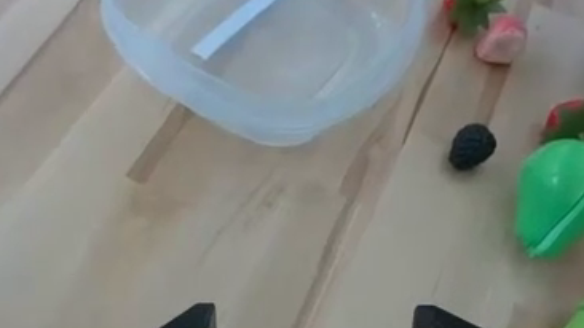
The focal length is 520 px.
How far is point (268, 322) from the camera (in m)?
0.26
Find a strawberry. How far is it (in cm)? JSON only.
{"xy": [473, 0], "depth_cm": 33.7}
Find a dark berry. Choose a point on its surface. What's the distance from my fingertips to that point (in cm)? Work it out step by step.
Where the fingertips would meet: pixel (317, 326), depth ≈ 11.0 cm
Dark berry: pixel (473, 150), depth ≈ 29.0 cm
Ahead = object depth - fingertip depth = 29.0 - 11.0 = 18.0 cm
Right of the fingertips ≈ 10.4 cm
Down from the fingertips ≈ -6.7 cm
Distance = sqrt(ahead^2 + right^2 + down^2) = sqrt(18.0^2 + 10.4^2 + (-6.7)^2) = 21.8 cm
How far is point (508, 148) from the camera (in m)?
0.31
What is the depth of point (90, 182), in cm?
27.9
